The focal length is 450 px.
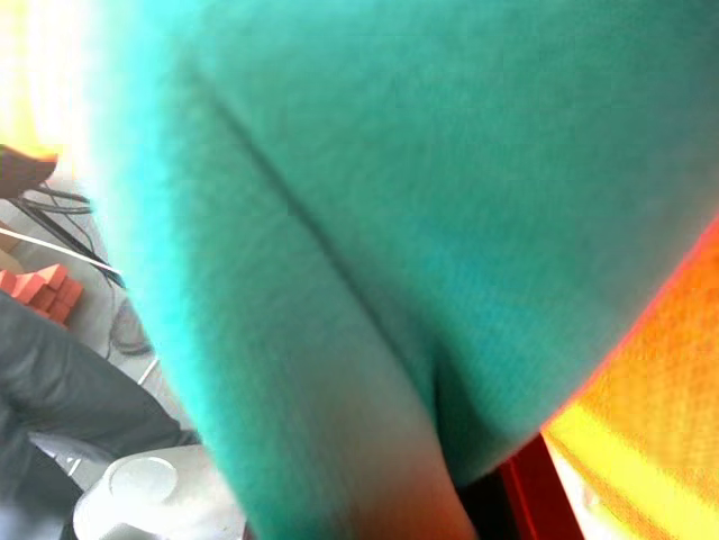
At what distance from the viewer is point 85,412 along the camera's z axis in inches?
30.08

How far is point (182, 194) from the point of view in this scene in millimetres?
48

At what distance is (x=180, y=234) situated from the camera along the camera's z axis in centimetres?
4.9

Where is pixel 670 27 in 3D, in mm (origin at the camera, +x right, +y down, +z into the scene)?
(36, -28, 50)

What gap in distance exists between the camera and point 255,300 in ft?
0.166

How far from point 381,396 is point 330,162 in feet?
0.095

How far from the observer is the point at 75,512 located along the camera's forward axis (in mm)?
345

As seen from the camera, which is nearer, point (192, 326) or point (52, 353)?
point (192, 326)

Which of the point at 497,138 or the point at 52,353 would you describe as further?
the point at 52,353

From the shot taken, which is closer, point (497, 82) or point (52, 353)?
point (497, 82)

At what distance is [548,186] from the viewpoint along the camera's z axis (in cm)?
5.4

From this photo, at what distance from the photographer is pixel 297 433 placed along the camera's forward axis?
0.172ft

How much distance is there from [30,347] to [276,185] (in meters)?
0.771

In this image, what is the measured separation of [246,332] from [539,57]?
46 mm

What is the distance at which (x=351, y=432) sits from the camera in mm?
53

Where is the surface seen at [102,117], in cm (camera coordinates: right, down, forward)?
(-2.7, -1.6, 4.7)

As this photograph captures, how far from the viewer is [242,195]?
1.95 inches

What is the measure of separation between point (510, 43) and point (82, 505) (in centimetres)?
42.6

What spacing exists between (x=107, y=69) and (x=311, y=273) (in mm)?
30

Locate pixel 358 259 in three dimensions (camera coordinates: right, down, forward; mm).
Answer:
(1, -1, 54)

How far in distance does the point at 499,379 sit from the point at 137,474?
1.211 ft
